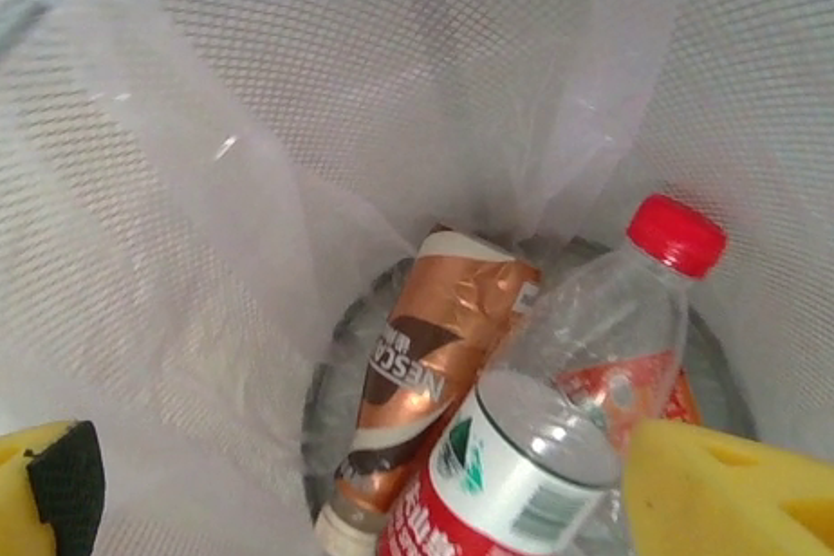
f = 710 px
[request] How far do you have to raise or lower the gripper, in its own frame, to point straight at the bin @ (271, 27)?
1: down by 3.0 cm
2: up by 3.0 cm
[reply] 2: up by 3.0 cm
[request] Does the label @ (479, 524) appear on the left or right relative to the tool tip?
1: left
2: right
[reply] 2: right
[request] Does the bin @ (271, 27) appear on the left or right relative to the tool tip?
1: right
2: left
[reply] 2: left
